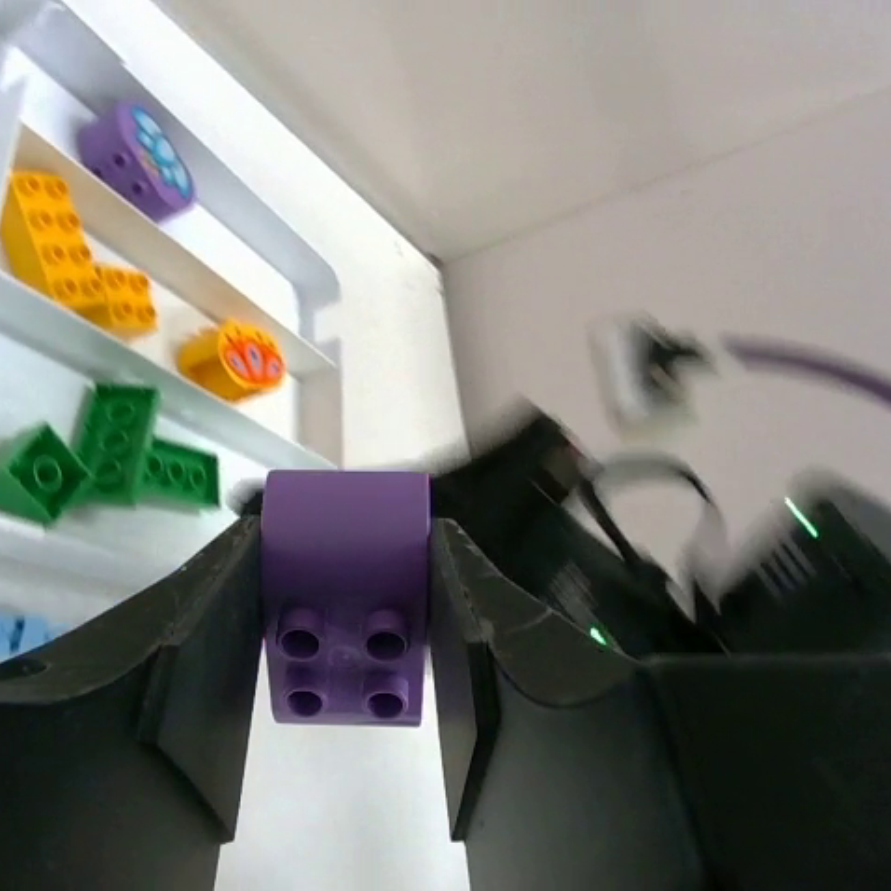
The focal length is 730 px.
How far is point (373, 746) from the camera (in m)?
0.510
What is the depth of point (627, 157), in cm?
76.0
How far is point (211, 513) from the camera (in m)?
0.415
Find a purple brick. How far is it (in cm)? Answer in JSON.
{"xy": [342, 532], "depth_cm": 13.7}
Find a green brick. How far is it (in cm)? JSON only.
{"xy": [32, 479], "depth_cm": 29.3}
